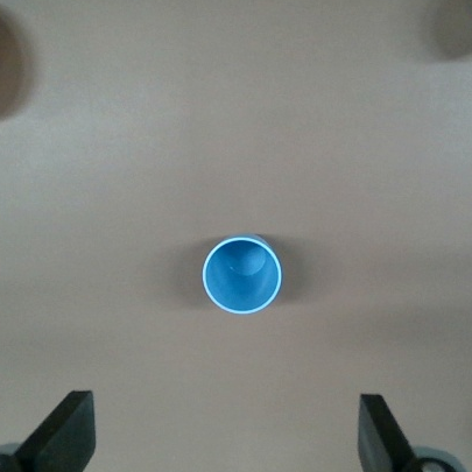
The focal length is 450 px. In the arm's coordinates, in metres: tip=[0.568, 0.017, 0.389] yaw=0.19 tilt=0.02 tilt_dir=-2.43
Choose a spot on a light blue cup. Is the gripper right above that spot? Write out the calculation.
Light blue cup: at (242, 275)
Spot straight below the gripper: (254, 249)
Offset right in the picture ≈ -0.015 m
Offset up in the picture ≈ -0.033 m
Picture right, in the arm's axes = (cos(yaw), sin(yaw)) = (cos(0.19), sin(0.19)) = (0.982, 0.189)
Picture up, in the arm's axes = (-sin(yaw), cos(yaw)) = (-0.189, 0.982)
Move = offset right * picture right + offset up * picture up = -0.015 * (0.982, 0.189) + (-0.033) * (-0.189, 0.982) = (-0.008, -0.035) m
Target = tip + move = (0.568, 0.017) + (-0.008, -0.035) = (0.560, -0.018) m
Distance to move = sqrt((-0.008)^2 + (-0.035)^2) = 0.036 m
Lined up (within 0.02 m)? 0.036 >= 0.02, so no
